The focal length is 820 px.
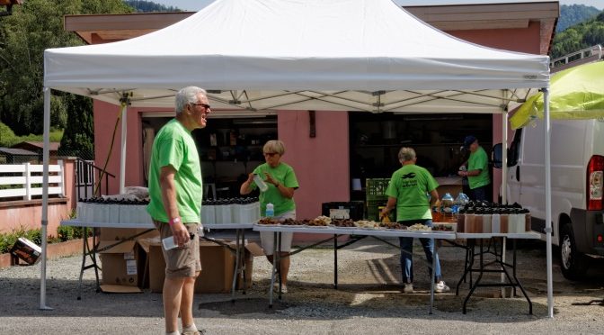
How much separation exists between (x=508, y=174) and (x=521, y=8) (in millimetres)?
2866

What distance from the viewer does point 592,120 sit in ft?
29.0

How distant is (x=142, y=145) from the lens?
1512 centimetres

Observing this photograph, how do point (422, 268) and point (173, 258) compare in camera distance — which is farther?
point (422, 268)

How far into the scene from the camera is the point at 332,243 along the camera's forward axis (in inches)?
569

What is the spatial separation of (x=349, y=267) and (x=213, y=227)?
3.74 m

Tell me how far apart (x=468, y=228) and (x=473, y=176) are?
5087 mm

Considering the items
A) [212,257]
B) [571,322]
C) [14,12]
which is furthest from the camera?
[14,12]

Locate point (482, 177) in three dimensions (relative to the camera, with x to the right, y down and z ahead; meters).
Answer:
(2.76, 0.16, 12.52)

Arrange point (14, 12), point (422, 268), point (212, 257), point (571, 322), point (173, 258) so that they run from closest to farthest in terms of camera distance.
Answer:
1. point (173, 258)
2. point (571, 322)
3. point (212, 257)
4. point (422, 268)
5. point (14, 12)

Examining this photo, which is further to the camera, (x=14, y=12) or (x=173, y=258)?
(x=14, y=12)

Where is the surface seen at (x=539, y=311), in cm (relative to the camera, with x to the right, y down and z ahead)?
(227, 137, 780)

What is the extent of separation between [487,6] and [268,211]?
704 cm

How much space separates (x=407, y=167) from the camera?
8906 mm

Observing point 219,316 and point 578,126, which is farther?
point 578,126

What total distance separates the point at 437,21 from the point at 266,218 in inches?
274

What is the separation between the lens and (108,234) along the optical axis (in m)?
9.26

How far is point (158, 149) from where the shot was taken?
5812 mm

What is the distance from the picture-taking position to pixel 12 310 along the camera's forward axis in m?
7.83

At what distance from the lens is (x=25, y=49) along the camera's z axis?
165 feet

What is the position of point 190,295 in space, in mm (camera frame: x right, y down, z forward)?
(-810, 934, 5973)

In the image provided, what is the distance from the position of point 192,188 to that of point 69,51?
8.45ft

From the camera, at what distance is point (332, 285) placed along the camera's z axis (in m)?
9.75
